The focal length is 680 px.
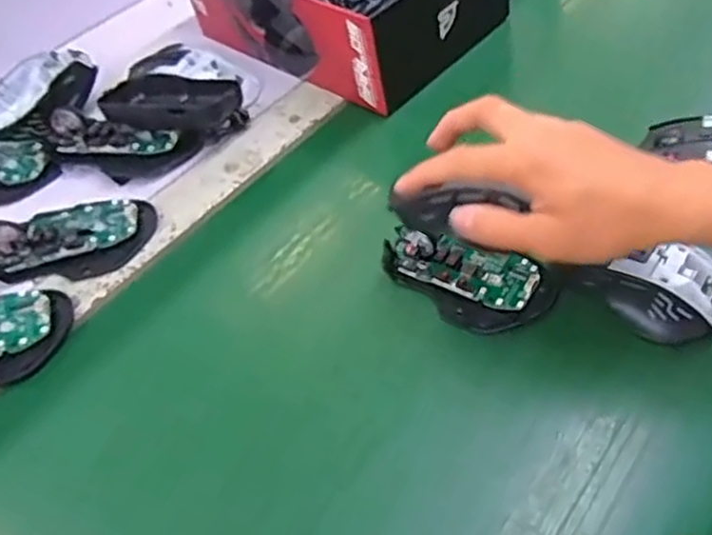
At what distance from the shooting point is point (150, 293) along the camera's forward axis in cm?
49.8

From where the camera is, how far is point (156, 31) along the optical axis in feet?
2.41

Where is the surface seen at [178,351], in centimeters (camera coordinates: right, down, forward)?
(-11.5, 5.7, 48.1)

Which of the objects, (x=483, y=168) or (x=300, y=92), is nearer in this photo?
(x=483, y=168)

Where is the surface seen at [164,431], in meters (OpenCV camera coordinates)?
(-0.116, 0.104, 0.454)

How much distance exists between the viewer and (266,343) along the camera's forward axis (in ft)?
1.61

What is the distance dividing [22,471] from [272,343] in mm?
161

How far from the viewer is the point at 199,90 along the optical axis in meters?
0.58

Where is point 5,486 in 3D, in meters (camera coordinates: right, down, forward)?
(-0.194, 0.124, 0.422)

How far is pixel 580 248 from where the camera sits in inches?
13.47

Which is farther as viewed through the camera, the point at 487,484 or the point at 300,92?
the point at 300,92

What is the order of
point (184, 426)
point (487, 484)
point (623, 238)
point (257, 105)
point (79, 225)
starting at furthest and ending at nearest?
point (257, 105) → point (79, 225) → point (184, 426) → point (487, 484) → point (623, 238)

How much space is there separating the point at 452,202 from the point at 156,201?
0.27 metres

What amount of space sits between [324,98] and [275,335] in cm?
22.8

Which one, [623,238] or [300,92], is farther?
[300,92]

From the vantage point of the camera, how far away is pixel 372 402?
463mm

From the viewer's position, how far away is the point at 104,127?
0.59 m

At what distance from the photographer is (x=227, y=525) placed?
0.42 meters

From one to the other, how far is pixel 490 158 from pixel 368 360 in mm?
184

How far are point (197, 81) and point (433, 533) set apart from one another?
0.40 m

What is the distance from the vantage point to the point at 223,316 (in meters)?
0.50

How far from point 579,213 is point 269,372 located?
0.25 meters

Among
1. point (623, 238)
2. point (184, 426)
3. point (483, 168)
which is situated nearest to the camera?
point (623, 238)
